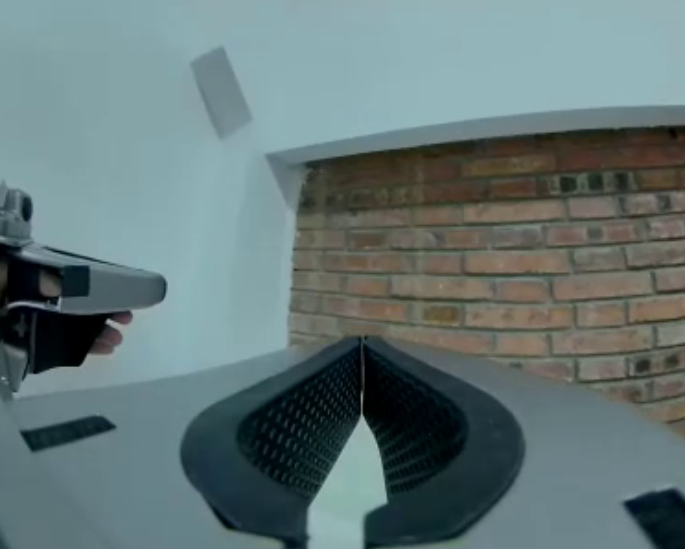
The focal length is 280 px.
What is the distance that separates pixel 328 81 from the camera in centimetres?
60.9

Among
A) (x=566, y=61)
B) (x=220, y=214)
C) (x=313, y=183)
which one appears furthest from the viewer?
(x=313, y=183)

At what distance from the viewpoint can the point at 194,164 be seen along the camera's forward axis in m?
0.65

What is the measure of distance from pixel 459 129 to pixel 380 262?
36.4 centimetres

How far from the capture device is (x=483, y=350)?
57.0 centimetres

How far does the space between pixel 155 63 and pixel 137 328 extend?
0.63 metres

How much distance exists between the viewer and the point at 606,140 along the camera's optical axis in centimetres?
42.6

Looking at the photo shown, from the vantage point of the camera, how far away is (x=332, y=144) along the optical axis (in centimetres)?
61.4

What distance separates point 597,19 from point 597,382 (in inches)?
31.66

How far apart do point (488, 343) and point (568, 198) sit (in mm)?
366

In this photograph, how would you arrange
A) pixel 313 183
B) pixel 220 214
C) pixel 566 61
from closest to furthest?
pixel 566 61, pixel 220 214, pixel 313 183

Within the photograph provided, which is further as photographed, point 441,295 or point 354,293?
point 354,293

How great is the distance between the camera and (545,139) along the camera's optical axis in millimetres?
496

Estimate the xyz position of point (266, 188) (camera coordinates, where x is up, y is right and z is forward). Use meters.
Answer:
(0.223, -0.211, 0.719)

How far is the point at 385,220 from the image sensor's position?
27.03 inches

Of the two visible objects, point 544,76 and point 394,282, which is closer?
point 544,76

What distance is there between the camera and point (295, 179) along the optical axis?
799mm

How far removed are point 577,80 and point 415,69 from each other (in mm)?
357

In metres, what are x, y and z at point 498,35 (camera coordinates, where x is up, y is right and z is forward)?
(0.511, 0.346, 0.406)

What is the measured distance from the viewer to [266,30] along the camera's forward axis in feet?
2.25

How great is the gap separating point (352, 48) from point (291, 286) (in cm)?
68.7

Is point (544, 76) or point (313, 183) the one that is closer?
point (544, 76)

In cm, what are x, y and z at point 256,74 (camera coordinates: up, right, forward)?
(56.0, -26.7, 65.6)
